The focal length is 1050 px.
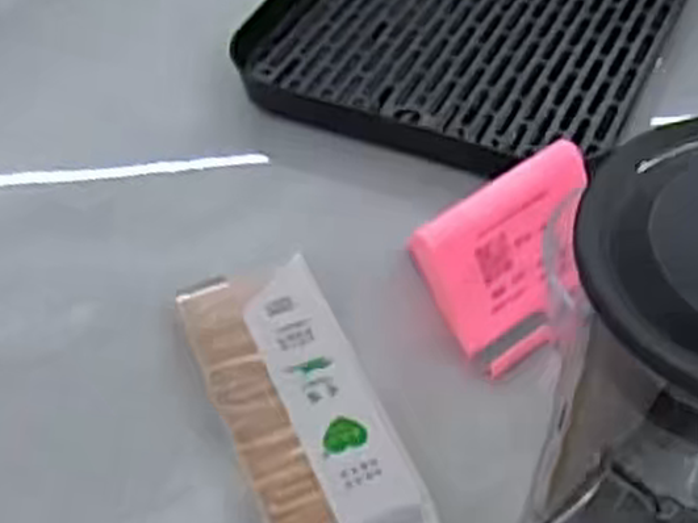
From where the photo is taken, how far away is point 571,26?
2.124 ft

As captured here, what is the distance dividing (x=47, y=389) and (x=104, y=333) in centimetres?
3.6

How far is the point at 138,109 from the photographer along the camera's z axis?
61.9cm

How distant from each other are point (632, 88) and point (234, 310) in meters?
0.27

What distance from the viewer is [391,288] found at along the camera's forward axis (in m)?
0.51

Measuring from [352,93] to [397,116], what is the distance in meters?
0.03

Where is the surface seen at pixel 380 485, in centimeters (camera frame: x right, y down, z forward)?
(1.3, 9.4, 44.2)

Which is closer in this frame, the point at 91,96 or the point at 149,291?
the point at 149,291

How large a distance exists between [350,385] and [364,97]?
0.673 ft

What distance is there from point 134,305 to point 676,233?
14.13 inches

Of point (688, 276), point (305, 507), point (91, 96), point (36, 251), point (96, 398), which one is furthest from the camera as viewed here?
point (91, 96)

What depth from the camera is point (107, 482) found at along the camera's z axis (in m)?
0.47

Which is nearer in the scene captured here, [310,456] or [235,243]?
[310,456]

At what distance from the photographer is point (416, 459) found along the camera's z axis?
1.466 feet

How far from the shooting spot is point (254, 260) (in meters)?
0.53

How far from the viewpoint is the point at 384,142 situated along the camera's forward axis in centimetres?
59.3

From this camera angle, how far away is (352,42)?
643 millimetres

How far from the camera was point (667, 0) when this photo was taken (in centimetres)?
65.6

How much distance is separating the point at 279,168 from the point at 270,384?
14.8 cm

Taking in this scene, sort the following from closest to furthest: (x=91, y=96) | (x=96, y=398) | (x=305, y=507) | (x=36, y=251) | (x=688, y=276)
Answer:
(x=688, y=276)
(x=305, y=507)
(x=96, y=398)
(x=36, y=251)
(x=91, y=96)

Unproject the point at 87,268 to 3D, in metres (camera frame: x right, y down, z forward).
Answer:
(-0.132, 0.004, 0.547)

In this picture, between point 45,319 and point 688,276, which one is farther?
point 45,319

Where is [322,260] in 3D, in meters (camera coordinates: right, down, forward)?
(-0.013, 0.000, 0.525)
